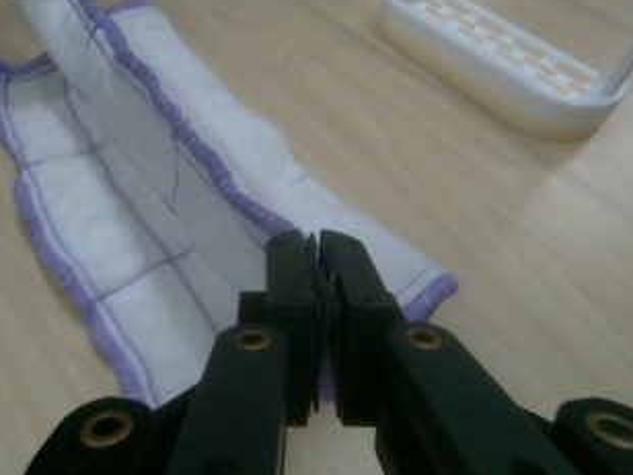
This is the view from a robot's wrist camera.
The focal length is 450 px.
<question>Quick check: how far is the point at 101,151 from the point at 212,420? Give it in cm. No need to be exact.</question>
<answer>21</answer>
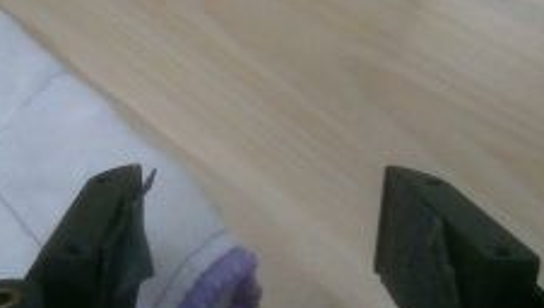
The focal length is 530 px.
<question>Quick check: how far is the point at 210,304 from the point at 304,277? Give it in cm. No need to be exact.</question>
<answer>5</answer>
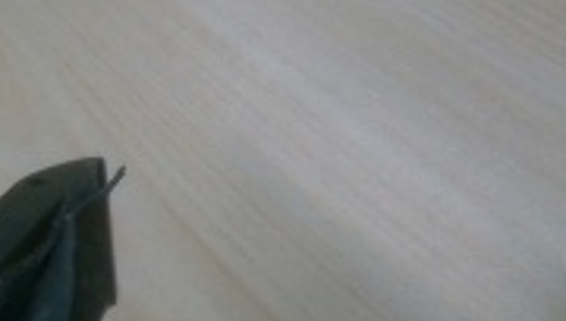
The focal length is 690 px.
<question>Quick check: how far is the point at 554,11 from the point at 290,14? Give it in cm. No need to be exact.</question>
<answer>6</answer>
